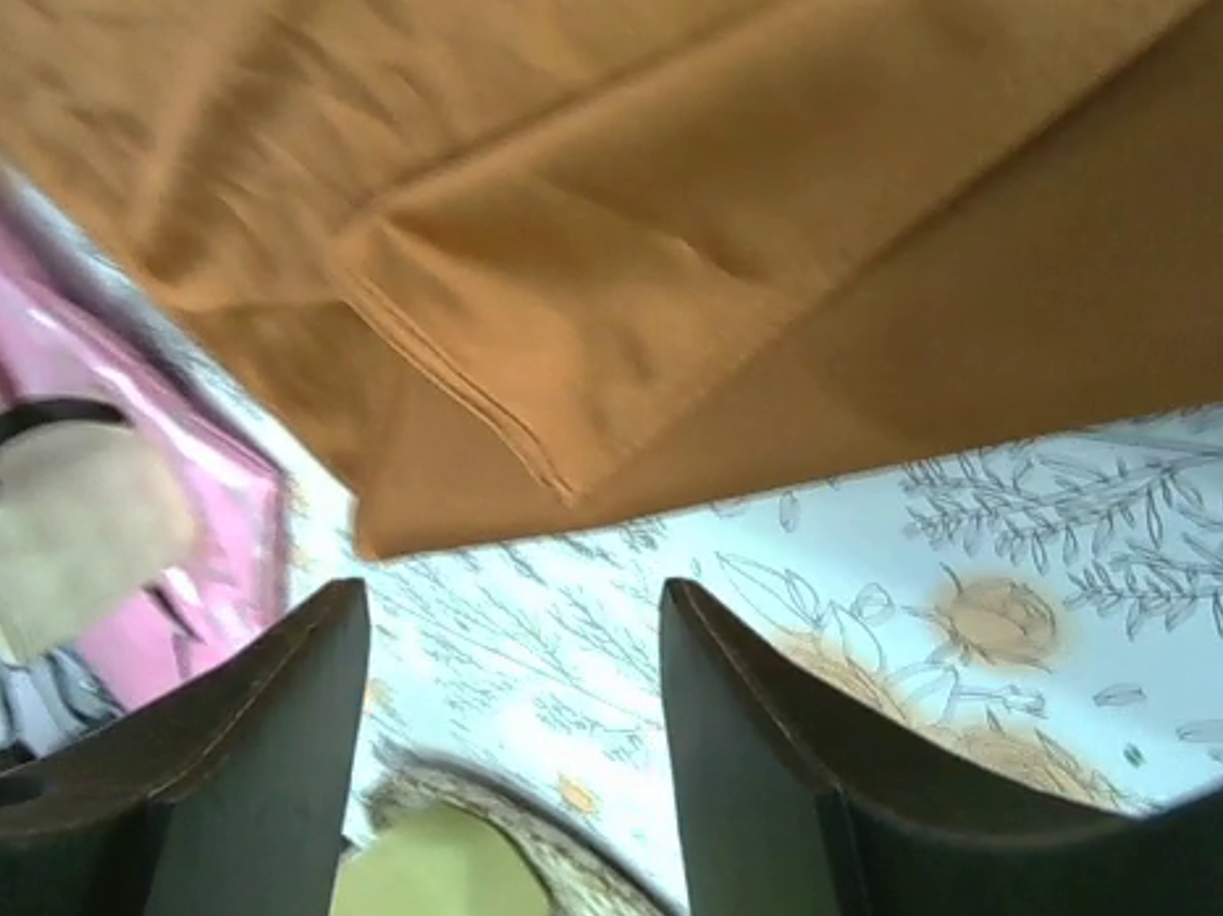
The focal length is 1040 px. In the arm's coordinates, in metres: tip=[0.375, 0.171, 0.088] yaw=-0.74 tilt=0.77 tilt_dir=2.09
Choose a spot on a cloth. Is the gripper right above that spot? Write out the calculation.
Cloth: at (610, 174)
Going straight down, the gripper lands at: (769, 403)
Offset right in the image ≈ -0.040 m
Offset up in the image ≈ 0.033 m
Image right, in the arm's axes = (cos(yaw), sin(yaw)) = (cos(-0.74), sin(-0.74)) = (0.738, -0.674)
Image up, in the arm's axes = (-sin(yaw), cos(yaw)) = (0.674, 0.738)
Move = offset right × image right + offset up × image up = -0.040 × (0.738, -0.674) + 0.033 × (0.674, 0.738) = (-0.007, 0.051) m
Goal = tip + move = (0.375, 0.171) + (-0.007, 0.051) = (0.368, 0.222) m
Length of the move = √((-0.007)² + 0.051²) = 0.051 m
Lined up (within 0.02 m)? 0.051 ≥ 0.02, so no
